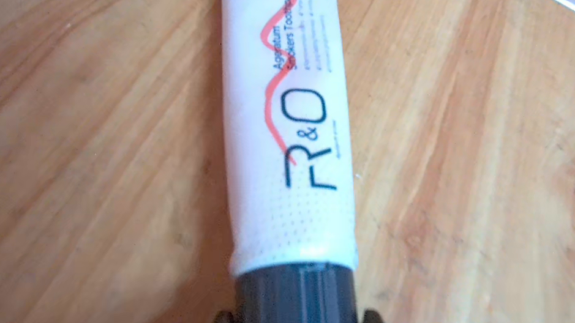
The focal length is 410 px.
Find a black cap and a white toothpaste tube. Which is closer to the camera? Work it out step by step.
Black cap: at (296, 301), depth ≈ 8.6 cm
White toothpaste tube: at (288, 130), depth ≈ 10.9 cm
Compare the depths: 8.6 < 10.9
Closer to the camera: black cap
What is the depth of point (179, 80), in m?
0.132
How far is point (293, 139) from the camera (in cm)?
10.8
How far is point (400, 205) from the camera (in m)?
0.130
